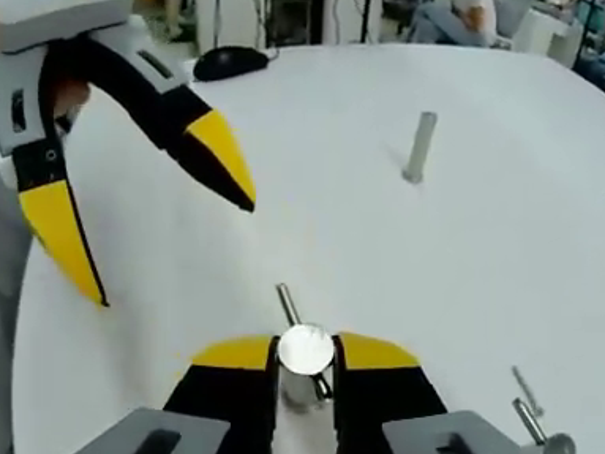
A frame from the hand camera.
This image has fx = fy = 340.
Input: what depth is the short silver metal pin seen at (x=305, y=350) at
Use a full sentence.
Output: In this image, the depth of the short silver metal pin seen at (x=305, y=350) is roughly 115 mm.
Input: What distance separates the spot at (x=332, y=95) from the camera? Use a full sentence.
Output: By my estimate, the spot at (x=332, y=95) is 388 mm from the camera.
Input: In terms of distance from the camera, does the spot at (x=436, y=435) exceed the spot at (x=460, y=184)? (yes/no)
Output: no
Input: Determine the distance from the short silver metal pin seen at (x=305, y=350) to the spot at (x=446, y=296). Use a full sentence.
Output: Between the short silver metal pin seen at (x=305, y=350) and the spot at (x=446, y=296), the distance is 125 mm.
